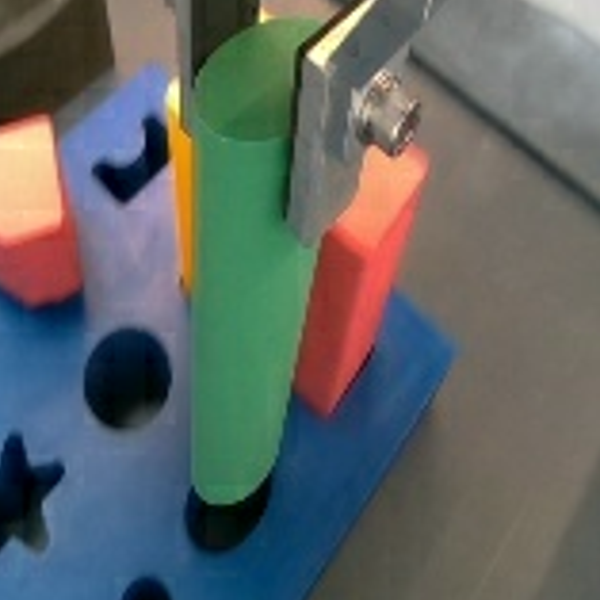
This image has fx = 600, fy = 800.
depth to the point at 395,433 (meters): 0.29
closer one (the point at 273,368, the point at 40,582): point at 273,368
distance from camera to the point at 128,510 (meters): 0.26
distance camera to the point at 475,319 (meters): 0.38
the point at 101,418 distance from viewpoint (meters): 0.31
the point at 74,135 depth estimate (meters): 0.34
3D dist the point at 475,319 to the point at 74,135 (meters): 0.26
